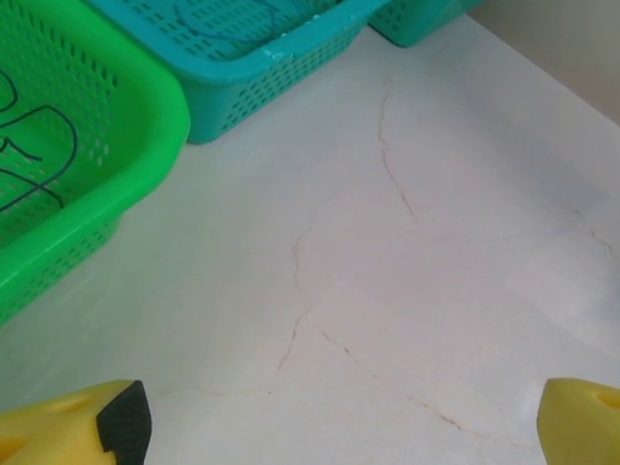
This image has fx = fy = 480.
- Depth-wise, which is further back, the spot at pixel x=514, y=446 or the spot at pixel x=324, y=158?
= spot at pixel x=324, y=158
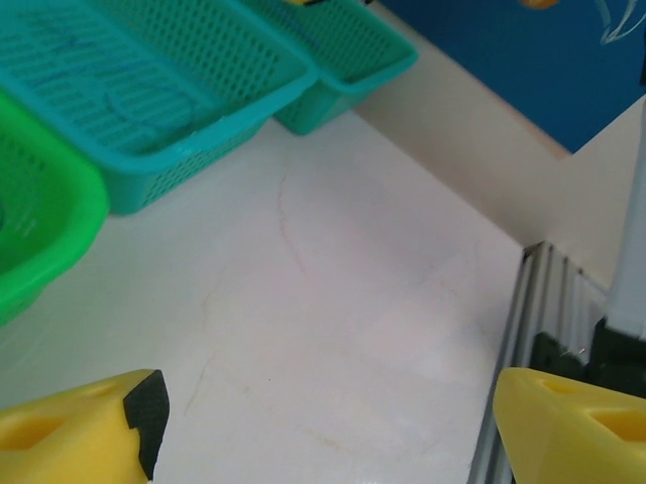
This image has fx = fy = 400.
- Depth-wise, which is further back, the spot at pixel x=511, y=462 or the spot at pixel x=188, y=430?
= spot at pixel x=188, y=430
